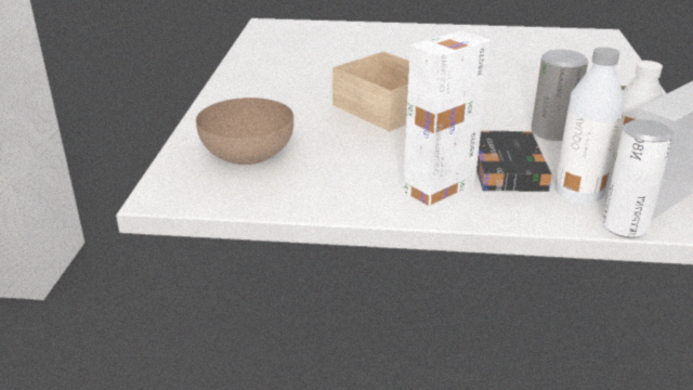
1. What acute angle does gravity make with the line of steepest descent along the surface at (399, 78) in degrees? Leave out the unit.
0
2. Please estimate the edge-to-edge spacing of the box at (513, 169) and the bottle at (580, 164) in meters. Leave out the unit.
0.009
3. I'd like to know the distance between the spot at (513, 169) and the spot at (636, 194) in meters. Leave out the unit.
0.168
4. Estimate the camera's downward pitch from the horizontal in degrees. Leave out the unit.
31
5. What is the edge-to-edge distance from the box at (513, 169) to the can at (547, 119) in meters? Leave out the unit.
0.036
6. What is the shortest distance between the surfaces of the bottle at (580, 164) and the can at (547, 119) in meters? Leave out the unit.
0.110
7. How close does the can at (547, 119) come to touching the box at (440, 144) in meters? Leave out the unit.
0.180
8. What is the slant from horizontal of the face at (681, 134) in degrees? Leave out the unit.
90
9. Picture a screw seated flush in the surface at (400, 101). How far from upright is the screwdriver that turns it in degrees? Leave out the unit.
90
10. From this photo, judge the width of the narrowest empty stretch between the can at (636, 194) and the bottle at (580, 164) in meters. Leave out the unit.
0.035
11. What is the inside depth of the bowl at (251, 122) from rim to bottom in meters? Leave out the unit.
0.054
